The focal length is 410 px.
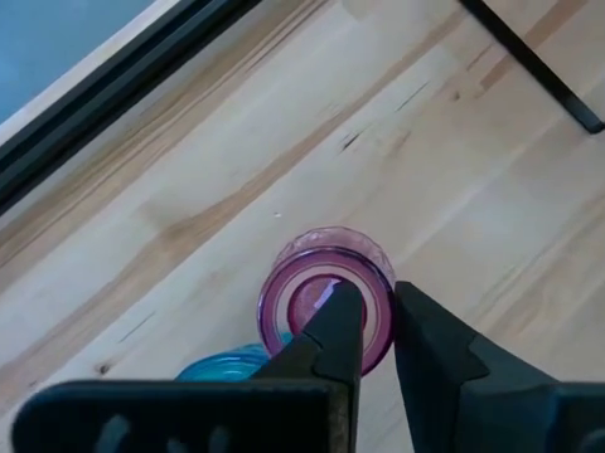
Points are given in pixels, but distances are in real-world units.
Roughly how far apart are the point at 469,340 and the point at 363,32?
0.233 metres

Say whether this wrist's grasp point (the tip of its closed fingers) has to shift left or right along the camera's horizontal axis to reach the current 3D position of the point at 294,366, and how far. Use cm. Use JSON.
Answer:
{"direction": "left", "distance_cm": 2.3}

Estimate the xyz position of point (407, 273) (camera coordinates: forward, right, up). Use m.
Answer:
(0.239, 0.063, -0.028)

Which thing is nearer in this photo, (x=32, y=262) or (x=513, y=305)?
(x=513, y=305)

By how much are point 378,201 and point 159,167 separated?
0.440 feet

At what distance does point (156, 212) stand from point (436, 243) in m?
0.169

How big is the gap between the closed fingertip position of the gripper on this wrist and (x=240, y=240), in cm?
15.3

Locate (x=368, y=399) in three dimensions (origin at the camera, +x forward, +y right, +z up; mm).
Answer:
(235, 39, -101)

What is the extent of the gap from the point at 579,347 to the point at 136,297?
0.872ft

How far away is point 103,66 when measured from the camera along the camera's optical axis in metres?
0.251

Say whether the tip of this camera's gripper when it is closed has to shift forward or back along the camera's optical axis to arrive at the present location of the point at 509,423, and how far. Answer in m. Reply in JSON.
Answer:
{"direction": "back", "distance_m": 0.062}

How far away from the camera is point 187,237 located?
0.825ft

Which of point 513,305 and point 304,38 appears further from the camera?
point 304,38

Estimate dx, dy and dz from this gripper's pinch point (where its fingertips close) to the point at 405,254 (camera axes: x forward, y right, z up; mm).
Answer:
(133, 40, 3)

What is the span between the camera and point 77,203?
0.258 metres

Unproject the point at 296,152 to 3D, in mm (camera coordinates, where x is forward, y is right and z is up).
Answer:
(251, -3, 45)

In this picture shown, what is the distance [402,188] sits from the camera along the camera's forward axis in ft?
0.800

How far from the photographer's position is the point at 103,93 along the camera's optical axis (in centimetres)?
25.3

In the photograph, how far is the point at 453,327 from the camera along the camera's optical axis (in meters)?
0.074

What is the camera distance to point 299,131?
25.2cm

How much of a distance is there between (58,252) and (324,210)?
0.160m

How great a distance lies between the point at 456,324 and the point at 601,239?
218mm

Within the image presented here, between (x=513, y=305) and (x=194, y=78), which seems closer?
(x=513, y=305)

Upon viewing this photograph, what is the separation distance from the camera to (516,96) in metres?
0.243

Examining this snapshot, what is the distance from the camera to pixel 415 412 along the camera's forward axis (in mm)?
82
